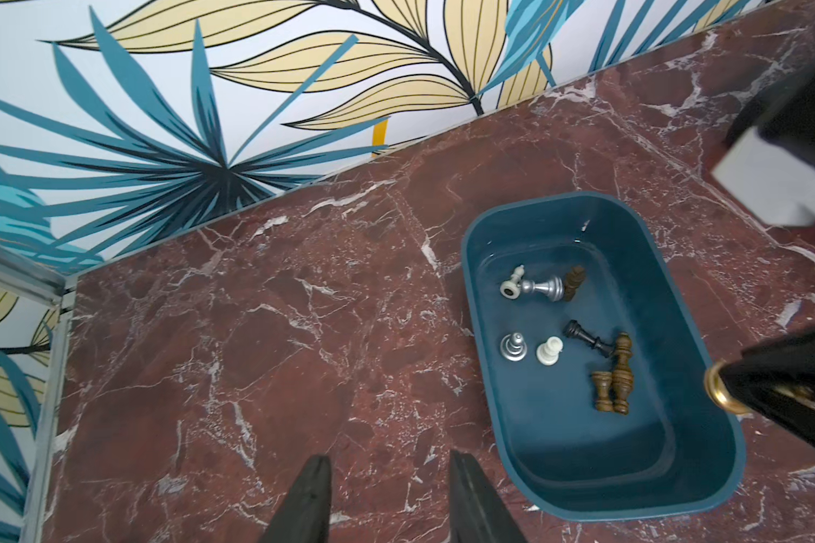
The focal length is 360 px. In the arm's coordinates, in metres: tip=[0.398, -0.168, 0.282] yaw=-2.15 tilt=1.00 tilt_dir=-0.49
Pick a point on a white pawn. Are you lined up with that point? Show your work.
White pawn: pixel (549, 348)
Going straight down, the gripper lands at: (431, 480)
Error right in the image: about 0.113 m
Error up in the image: about 0.094 m
Image right, in the arm's axes = (cos(yaw), sin(yaw)) = (cos(-2.15), sin(-2.15)) = (-0.547, -0.837)
Image up, in the arm's axes = (-sin(yaw), cos(yaw)) = (0.837, -0.547)
Move = error right * image right + error up * image up = 0.113 * (-0.547, -0.837) + 0.094 * (0.837, -0.547) = (0.017, -0.146) m
Target = tip + move = (0.398, -0.168) + (0.017, -0.146) = (0.415, -0.314) m
Distance to move = sqrt(0.017^2 + (-0.146)^2) = 0.147 m
Lined up (within 0.02 m)? 0.147 >= 0.02, so no
